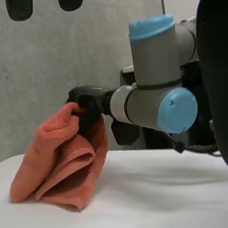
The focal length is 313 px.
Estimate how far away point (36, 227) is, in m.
0.524
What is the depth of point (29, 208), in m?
0.601
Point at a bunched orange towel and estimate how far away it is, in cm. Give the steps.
Location: (59, 162)
Edges: (30, 146), (98, 178)
Span in the image = √((98 - 30)² + (178 - 146)²) = 75 px
Actual span ≈ 14.4 cm
Distance = focal length × actual span / span in the image = 313 × 14.4 / 75 = 60.1 cm
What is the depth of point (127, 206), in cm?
52.6
